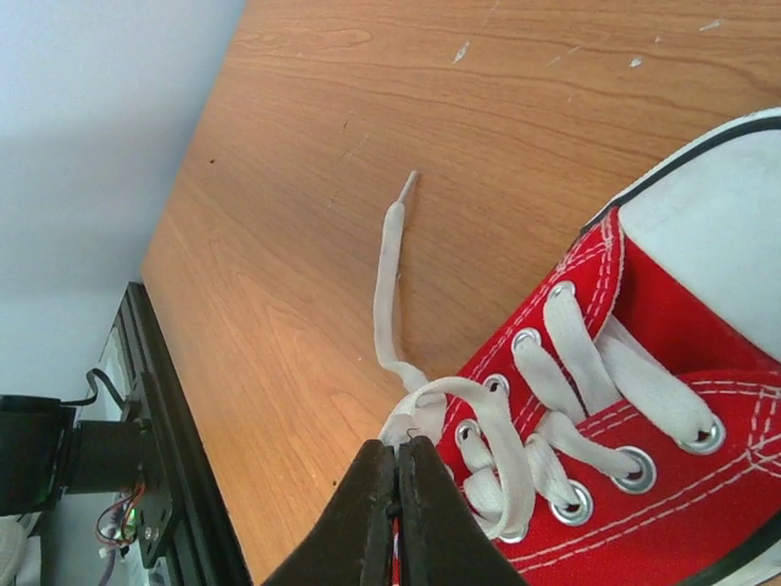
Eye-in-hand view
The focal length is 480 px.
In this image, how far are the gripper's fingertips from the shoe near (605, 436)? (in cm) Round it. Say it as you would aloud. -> five centimetres
